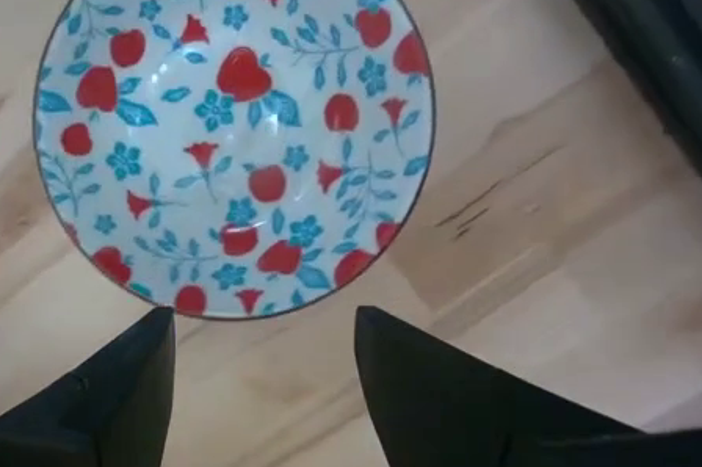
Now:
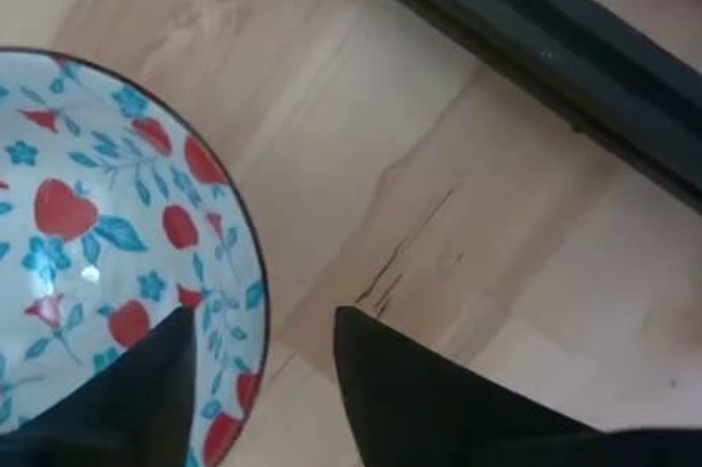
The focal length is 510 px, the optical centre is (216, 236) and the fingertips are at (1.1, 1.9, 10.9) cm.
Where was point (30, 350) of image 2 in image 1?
[179, 181]
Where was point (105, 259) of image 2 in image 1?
[263, 125]
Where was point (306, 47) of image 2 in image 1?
[476, 3]
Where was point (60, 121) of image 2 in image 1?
out of view
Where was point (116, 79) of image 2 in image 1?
out of view
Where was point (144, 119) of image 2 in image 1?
[375, 11]
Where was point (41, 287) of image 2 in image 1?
[203, 133]
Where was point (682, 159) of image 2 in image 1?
out of view
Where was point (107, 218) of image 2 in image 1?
[277, 92]
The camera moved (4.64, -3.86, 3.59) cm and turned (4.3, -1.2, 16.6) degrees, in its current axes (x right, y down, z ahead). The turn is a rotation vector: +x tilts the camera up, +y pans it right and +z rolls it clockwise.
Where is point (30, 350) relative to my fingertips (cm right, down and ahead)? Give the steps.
Match in image 1: (179, 181)
Lens distortion: small
Corrected for the turn = (179, 181) rotated by (-4.3, 1.2, -16.6) degrees = (181, 230)
Disparity in x = 181 − 30 = 151 px
Pixels from centre = 181 − 216 = -35 px
Depth = (focal length × move right − pixels from centre × move ahead) / disparity = (510 × 4.64 − (-35) × 3.59) / 151 = (2366.4 − (-125.65)) / 151 = 2492.05 / 151 = 16.5 cm
Right of the camera = (x − centre x) × depth / focal length = (30 − 216) × 16.5 / 510 = -6.0 cm
Down from the camera = (y − centre y) × depth / focal length = (350 − 236) × 16.5 / 510 = 3.7 cm
From the fingertips = (right, down, depth) − fingertips = (-6.0, 3.7, 16.5) − (1.1, 1.9, 10.9) = (-7.1, 1.8, 5.6) cm
Between the fingers? no
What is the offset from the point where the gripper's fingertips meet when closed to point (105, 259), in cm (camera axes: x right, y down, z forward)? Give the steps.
Match in image 1: (263, 125)
Lens distortion: small
Corrected for the turn = (263, 125) rotated by (-4.3, 1.2, -16.6) degrees = (245, 154)
Disparity in x = 245 − 105 = 140 px
Pixels from centre = 245 − 216 = 29 px
Depth = (focal length × move right − pixels from centre × move ahead) / disparity = (510 × 4.64 − 29 × 3.59) / 140 = (2366.4 − 104.11) / 140 = 2262.29 / 140 = 16.2 cm
Right of the camera = (x − centre x) × depth / focal length = (105 − 216) × 16.2 / 510 = -3.5 cm
Down from the camera = (y − centre y) × depth / focal length = (259 − 236) × 16.2 / 510 = 0.7 cm
From the fingertips = (right, down, depth) − fingertips = (-3.5, 0.7, 16.2) − (1.1, 1.9, 10.9) = (-4.6, -1.2, 5.3) cm
Between the fingers? no
